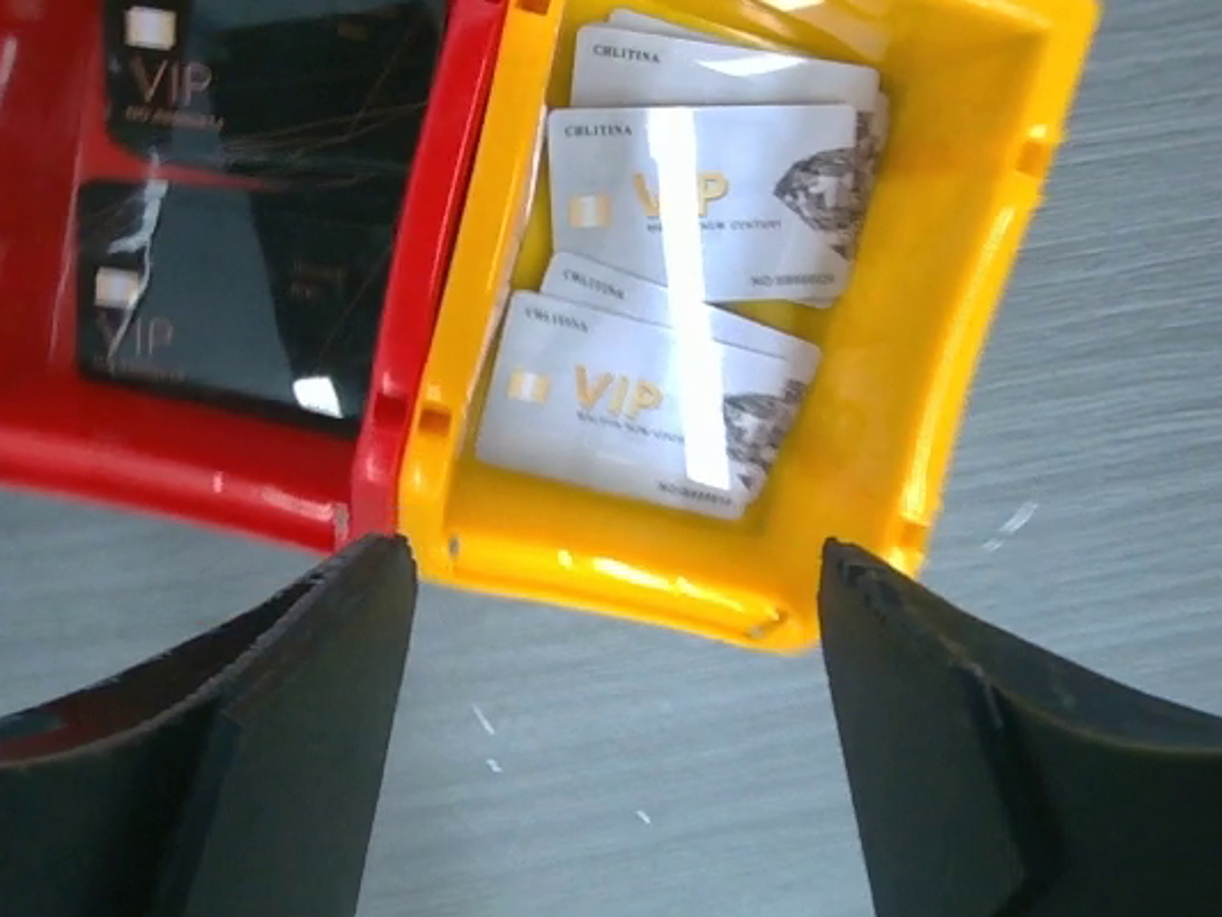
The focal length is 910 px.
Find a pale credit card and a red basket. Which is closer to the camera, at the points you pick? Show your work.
Pale credit card: pixel (726, 205), depth: about 25.4 cm
Red basket: pixel (1, 136), depth: about 21.3 cm
Comparison: 21.3 < 25.4
Closer: red basket
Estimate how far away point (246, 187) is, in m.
0.25
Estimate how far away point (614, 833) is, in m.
0.32
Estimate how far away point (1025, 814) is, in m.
0.07
